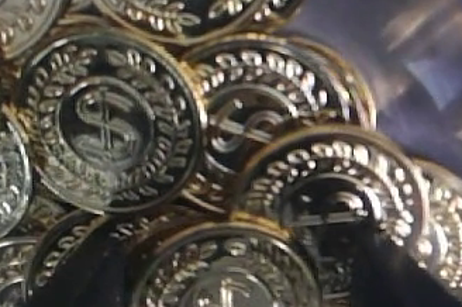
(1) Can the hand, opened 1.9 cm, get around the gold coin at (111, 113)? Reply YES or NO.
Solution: NO
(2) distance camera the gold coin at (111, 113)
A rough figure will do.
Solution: Looks like 11 cm.
